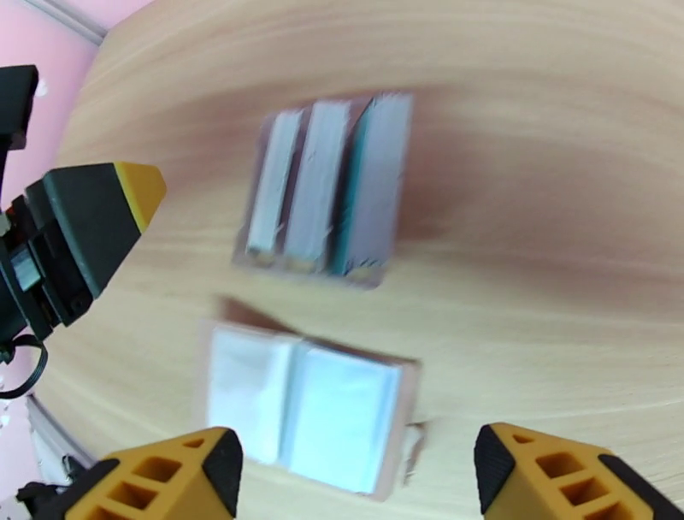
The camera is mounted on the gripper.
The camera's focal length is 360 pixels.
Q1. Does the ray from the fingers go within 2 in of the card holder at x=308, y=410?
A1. No.

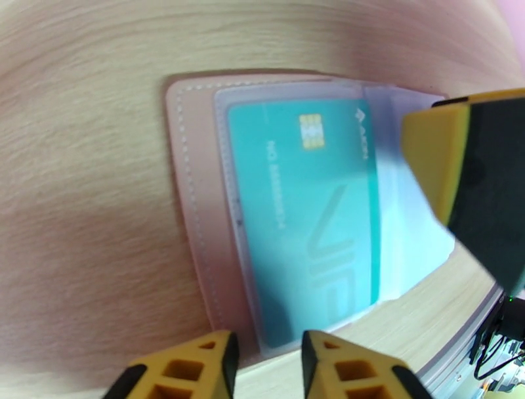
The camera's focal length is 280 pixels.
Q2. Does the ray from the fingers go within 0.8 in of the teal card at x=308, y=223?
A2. No.

